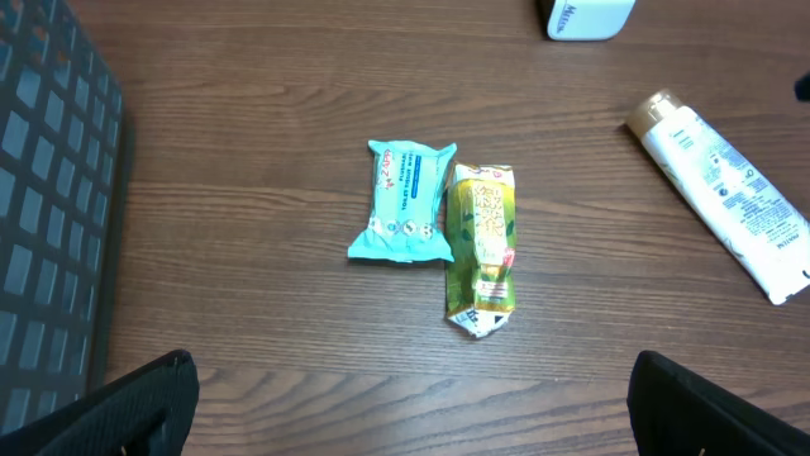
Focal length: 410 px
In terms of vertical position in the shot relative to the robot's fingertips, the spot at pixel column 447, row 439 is further down.
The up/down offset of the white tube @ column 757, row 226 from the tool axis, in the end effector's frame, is 3 inches down.
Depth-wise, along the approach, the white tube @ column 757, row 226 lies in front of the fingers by 10 inches.
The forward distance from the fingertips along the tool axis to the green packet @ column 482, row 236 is 8 inches.
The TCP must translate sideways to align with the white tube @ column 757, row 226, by 12 inches right.
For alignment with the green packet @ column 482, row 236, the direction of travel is right.
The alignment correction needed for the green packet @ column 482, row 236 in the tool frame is 2 inches right and 3 inches down.
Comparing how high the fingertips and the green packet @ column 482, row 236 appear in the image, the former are lower.
